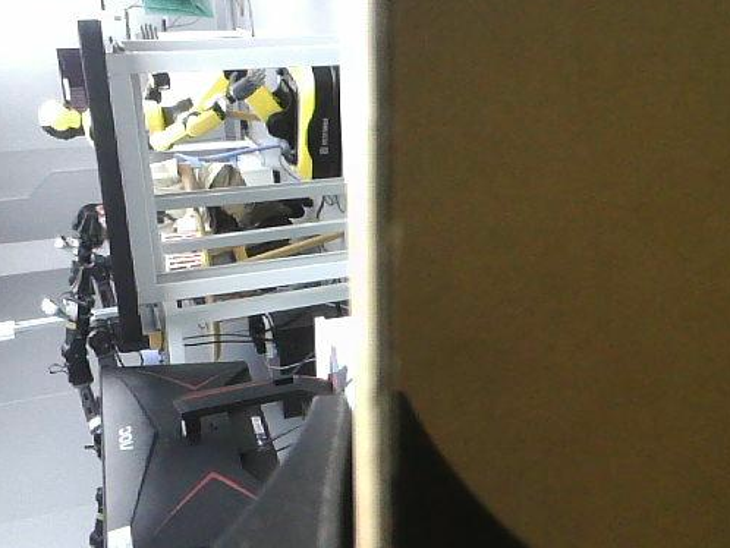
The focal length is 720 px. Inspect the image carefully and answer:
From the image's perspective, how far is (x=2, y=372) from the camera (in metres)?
4.414

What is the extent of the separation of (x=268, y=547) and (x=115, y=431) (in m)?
1.983

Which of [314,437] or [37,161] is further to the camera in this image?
[37,161]

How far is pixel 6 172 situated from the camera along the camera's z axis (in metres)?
4.923

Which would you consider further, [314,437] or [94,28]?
[94,28]

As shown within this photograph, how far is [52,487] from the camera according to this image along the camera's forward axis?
3.631 m

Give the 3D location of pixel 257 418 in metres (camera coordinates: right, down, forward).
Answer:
(-0.291, 0.390, 1.965)

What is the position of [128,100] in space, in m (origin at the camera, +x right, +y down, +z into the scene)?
(-0.638, -0.469, 1.944)

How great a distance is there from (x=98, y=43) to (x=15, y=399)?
3.101 metres

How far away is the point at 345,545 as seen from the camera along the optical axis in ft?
0.273

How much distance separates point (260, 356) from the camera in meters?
3.041

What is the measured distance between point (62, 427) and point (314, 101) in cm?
229.5

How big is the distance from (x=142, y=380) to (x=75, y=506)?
1729mm

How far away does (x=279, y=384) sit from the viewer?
201.3 centimetres

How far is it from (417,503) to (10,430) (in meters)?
4.406

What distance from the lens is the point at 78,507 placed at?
3532 mm

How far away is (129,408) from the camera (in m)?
2.017

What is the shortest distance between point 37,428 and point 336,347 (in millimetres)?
2656

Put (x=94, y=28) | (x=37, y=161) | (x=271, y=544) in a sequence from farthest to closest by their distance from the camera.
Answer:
(x=37, y=161) > (x=94, y=28) > (x=271, y=544)

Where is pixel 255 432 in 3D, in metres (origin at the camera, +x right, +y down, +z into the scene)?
(-0.286, 0.417, 1.906)

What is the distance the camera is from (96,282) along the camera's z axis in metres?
2.671

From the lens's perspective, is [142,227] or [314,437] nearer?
[314,437]

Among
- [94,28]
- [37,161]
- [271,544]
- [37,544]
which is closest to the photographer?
[271,544]
